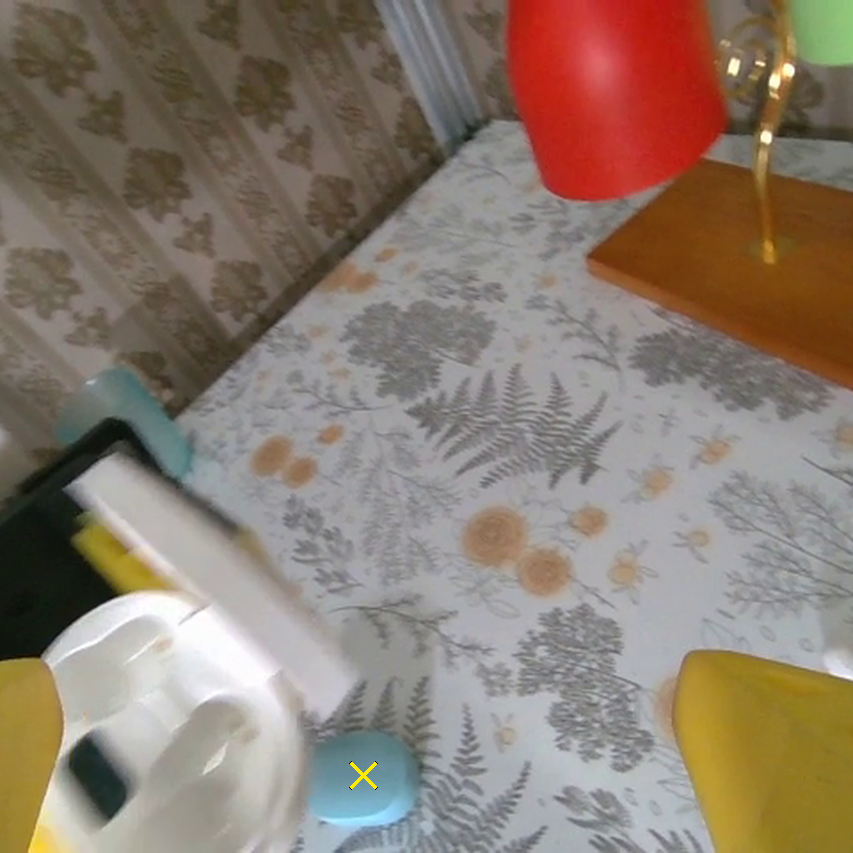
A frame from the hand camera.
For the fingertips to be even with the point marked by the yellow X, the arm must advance 163 millimetres.
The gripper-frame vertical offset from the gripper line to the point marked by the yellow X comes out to 224 millimetres down.
